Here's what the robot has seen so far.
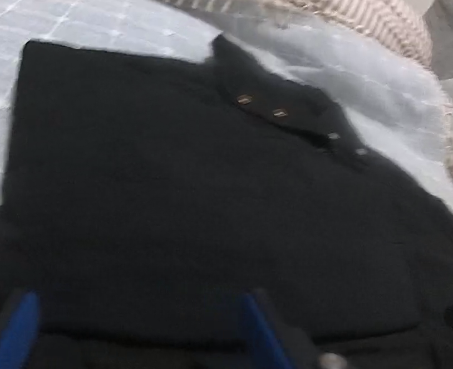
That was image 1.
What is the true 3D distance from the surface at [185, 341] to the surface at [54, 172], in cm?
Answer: 11.2 cm
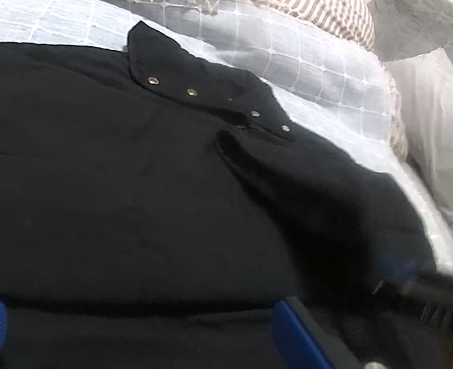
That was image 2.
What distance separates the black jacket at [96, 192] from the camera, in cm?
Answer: 18.5 cm
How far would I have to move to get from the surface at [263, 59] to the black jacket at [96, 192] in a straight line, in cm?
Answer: 50.7 cm
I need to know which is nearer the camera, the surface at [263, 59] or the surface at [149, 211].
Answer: the surface at [149, 211]
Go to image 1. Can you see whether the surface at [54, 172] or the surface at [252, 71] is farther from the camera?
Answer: the surface at [252, 71]
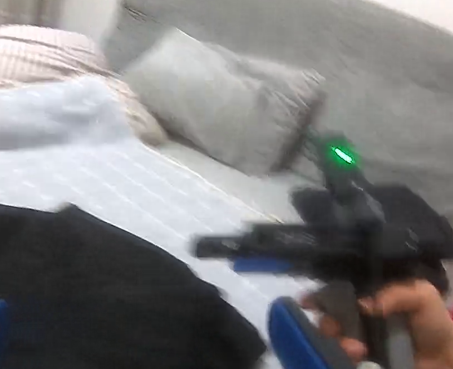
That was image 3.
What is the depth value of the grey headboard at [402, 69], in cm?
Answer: 88.5 cm
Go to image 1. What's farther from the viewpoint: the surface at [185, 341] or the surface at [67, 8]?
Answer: the surface at [67, 8]
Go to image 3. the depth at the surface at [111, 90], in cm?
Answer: 89.1 cm
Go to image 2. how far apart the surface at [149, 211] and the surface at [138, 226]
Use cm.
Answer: 1.5 cm
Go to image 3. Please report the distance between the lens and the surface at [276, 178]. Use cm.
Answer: 91.6 cm
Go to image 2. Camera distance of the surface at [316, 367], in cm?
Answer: 8.3 cm
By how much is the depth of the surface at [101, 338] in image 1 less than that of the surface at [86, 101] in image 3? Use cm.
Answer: 70.0 cm
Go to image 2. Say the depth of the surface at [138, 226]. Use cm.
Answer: 18.6 cm
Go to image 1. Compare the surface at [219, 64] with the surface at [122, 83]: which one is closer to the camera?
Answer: the surface at [122, 83]
